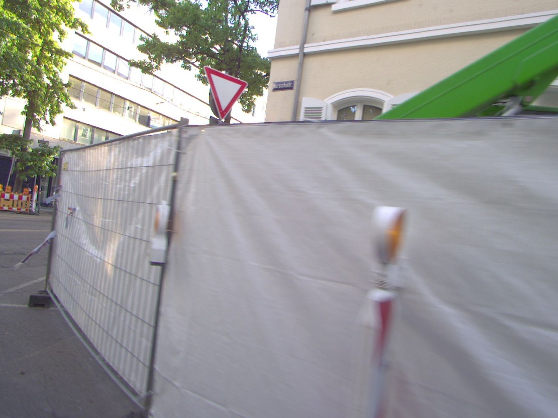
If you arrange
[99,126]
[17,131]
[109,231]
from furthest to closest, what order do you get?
1. [99,126]
2. [17,131]
3. [109,231]

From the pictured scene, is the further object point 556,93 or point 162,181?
point 162,181

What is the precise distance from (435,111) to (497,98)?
206mm

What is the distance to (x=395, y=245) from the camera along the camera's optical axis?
126 cm

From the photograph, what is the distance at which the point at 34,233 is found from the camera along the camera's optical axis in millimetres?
12026

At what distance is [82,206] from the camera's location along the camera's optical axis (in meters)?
3.86

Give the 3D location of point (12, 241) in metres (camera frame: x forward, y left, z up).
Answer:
(9.71, 7.43, -0.88)

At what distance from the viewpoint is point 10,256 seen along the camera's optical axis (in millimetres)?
7573

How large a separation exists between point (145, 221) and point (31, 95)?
22987mm

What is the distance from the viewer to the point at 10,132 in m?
23.1

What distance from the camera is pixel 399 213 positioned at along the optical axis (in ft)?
4.05

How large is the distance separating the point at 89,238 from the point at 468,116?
3.52 m

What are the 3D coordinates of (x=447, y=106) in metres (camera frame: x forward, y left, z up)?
(1.39, -0.68, 0.40)

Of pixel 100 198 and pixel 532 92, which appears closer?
pixel 532 92

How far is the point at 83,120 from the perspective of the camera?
2710cm

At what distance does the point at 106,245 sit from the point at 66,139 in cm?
2840

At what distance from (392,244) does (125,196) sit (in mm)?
2269

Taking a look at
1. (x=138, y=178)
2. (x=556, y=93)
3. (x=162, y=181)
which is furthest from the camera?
(x=138, y=178)

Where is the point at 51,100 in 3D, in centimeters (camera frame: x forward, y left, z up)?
(2003, 1299, 597)

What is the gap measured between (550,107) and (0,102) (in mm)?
24949

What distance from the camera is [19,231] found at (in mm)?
12082

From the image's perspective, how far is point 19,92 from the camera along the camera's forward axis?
76.5ft

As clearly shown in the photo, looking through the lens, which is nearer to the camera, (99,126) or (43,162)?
(43,162)
